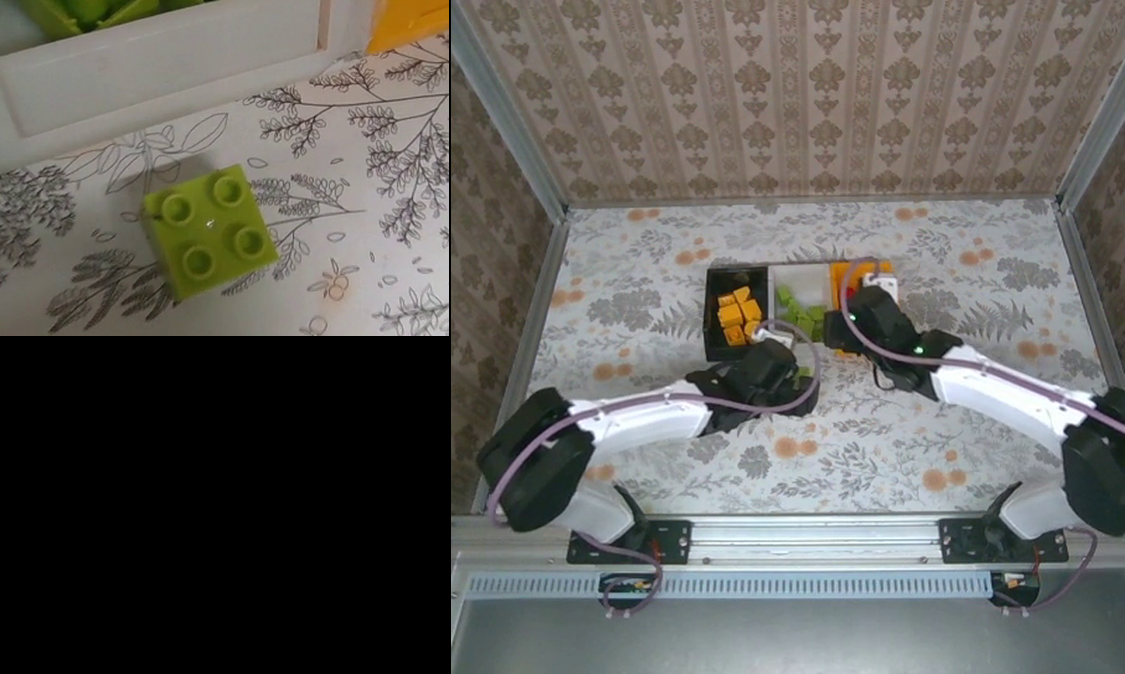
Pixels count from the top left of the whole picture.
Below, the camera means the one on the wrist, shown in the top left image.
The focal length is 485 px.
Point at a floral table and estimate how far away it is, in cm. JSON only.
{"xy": [398, 325], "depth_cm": 16.2}
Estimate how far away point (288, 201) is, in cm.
16.6
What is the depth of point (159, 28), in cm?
12.3
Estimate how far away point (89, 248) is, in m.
0.153
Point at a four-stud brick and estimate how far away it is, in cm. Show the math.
Location: (211, 235)
Edges: (155, 252), (258, 209)
Apparent size = sqrt((258 - 155)^2 + (252 - 209)^2) = 112 px
Actual size: about 3.3 cm
Depth = focal length * actual size / apparent size = 485 * 3.3 / 112 = 14.3 cm
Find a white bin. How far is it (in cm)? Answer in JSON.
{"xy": [151, 77], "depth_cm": 12.8}
